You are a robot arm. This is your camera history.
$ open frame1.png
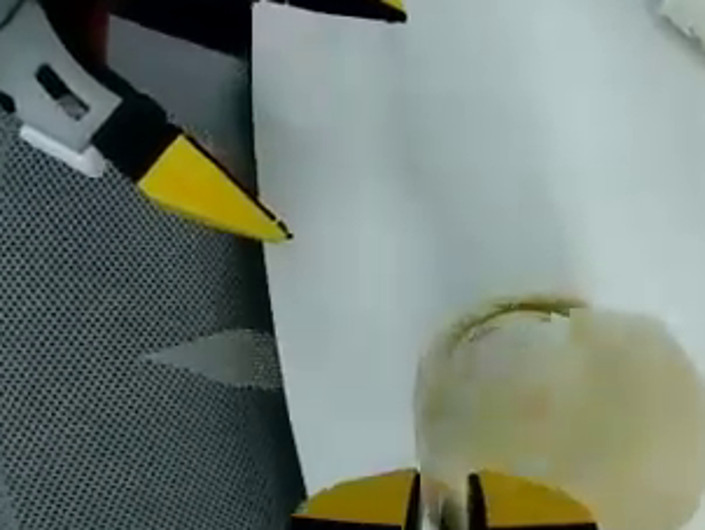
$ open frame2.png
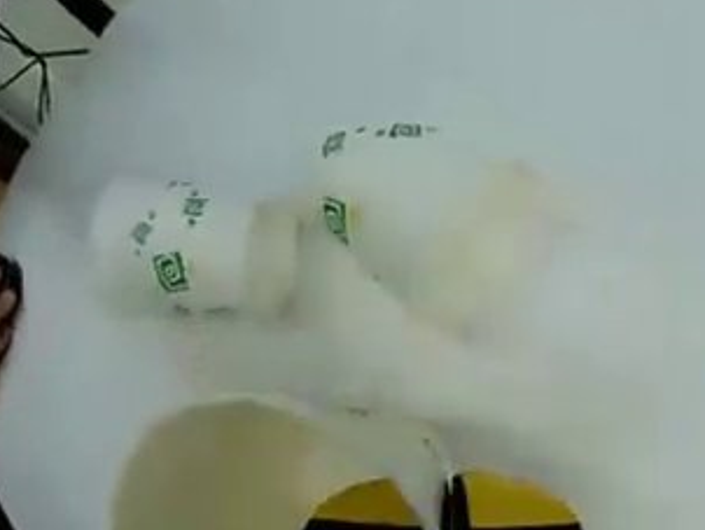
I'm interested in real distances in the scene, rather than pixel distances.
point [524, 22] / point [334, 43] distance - 11.4 cm
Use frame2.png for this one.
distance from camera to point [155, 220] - 20.2 cm
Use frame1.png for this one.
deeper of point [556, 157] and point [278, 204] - point [278, 204]
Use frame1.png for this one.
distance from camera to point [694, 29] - 19.0 cm
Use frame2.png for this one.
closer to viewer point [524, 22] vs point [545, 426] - point [545, 426]
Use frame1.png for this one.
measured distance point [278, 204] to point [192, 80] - 9.9 cm
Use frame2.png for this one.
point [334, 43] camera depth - 27.9 cm
